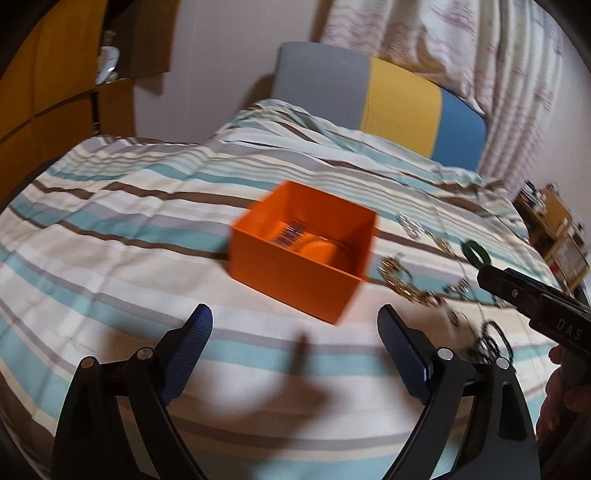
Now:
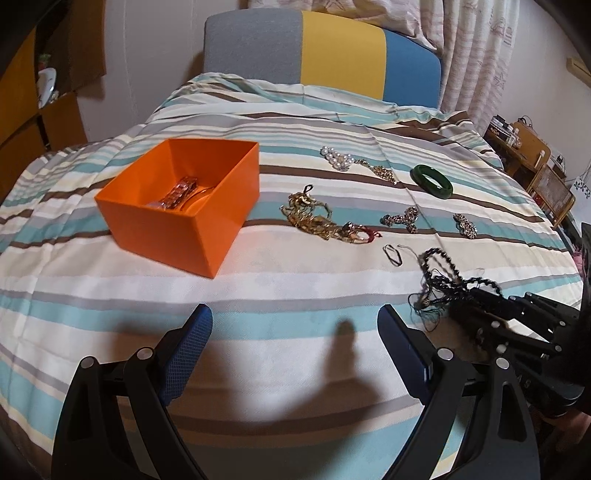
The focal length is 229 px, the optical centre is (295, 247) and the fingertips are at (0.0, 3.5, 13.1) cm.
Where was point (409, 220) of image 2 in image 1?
[461, 290]
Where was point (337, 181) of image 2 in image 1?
[413, 250]
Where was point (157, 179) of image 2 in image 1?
[274, 218]
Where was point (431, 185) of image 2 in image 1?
[476, 260]
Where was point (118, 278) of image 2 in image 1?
[234, 309]
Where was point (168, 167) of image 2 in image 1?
[281, 208]
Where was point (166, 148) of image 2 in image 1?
[286, 190]
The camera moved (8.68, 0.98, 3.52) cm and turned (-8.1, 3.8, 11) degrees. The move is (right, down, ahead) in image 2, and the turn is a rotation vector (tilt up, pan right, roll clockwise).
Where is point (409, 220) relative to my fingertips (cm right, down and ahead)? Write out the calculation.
Same point in image 1: (461, 290)
Lens distortion: too large to triangulate
Estimated depth ≈ 22.4 cm
Right of the camera ≈ 12.4 cm
Down from the camera ≈ -2.9 cm
From the fingertips = (right, down, depth) - fingertips = (12.4, -2.9, 22.4) - (0.0, 3.5, 13.1) = (12.4, -6.4, 9.3) cm
Between the fingers? no
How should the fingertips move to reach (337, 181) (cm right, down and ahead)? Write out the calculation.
Same point in image 1: (413, 250)
Lens distortion: too large to triangulate
Estimated depth ≈ 25.1 cm
Right of the camera ≈ 4.8 cm
Down from the camera ≈ -7.5 cm
From the fingertips = (right, down, depth) - fingertips = (4.8, -7.5, 25.1) - (0.0, 3.5, 13.1) = (4.8, -11.0, 12.0) cm
Between the fingers? no
